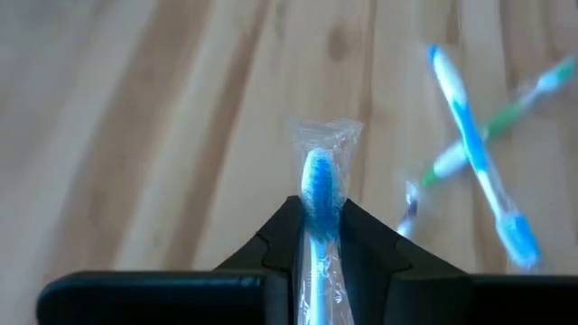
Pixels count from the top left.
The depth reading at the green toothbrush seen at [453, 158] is 21.5 centimetres.
